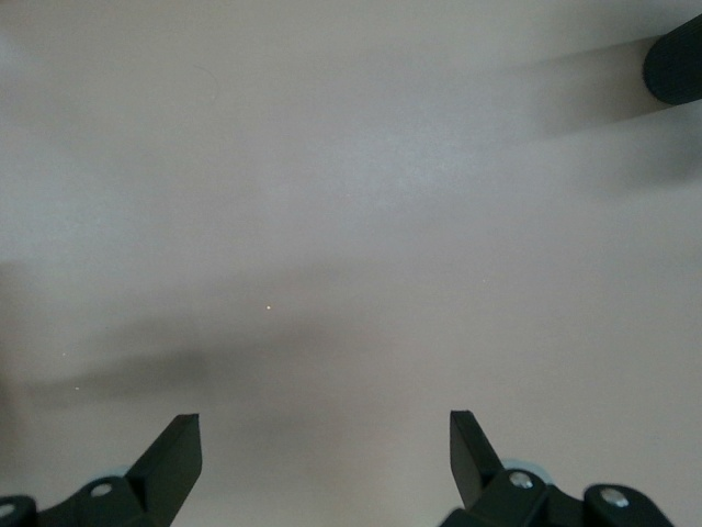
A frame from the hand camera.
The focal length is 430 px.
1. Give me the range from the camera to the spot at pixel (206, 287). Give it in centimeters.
Around 60.9 cm
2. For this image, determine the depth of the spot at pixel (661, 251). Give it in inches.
Around 23.6 in
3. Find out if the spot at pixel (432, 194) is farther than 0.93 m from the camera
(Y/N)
N
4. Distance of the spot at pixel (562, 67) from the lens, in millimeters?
Around 567 mm
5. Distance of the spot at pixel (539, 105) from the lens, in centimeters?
Around 57.4 cm
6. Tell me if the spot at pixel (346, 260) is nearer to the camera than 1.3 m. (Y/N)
Y
